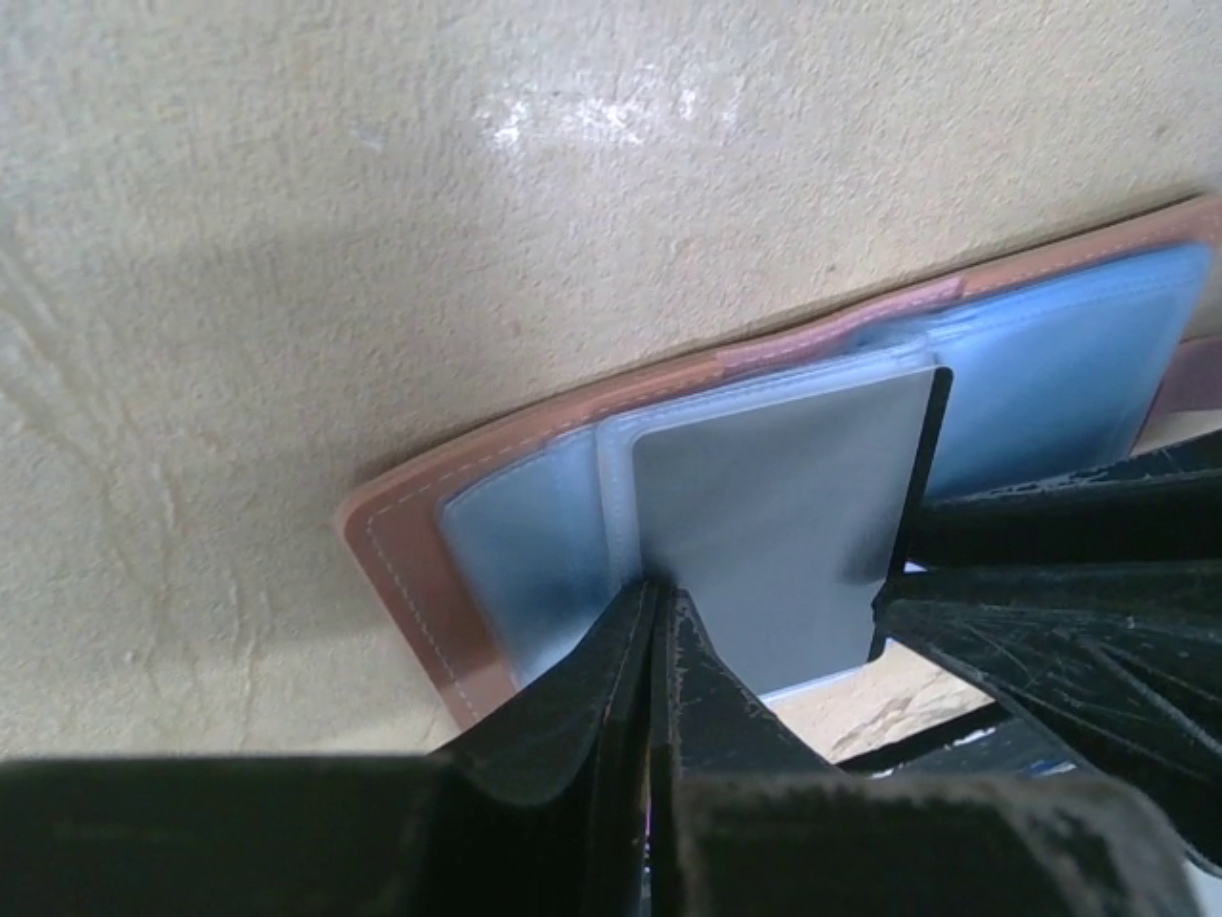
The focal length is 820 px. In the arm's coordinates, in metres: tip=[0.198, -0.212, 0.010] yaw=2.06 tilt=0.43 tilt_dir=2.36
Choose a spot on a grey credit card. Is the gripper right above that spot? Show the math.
Grey credit card: at (776, 526)
Where the gripper would land: (642, 572)
Gap right in the picture ≈ 0.023 m
Gap up in the picture ≈ 0.011 m
Picture right, in the arm's axes = (cos(yaw), sin(yaw)) = (cos(2.06), sin(2.06)) = (-0.470, 0.883)
Picture up, in the arm's axes = (-sin(yaw), cos(yaw)) = (-0.883, -0.470)
Move = gap right · picture right + gap up · picture up = 0.023 · (-0.470, 0.883) + 0.011 · (-0.883, -0.470) = (-0.021, 0.015) m
Goal = tip + move = (0.198, -0.212) + (-0.021, 0.015) = (0.177, -0.197) m
Length of the move = √((-0.021)² + 0.015²) = 0.026 m
Lined up (within 0.02 m)? 0.026 ≥ 0.02, so no
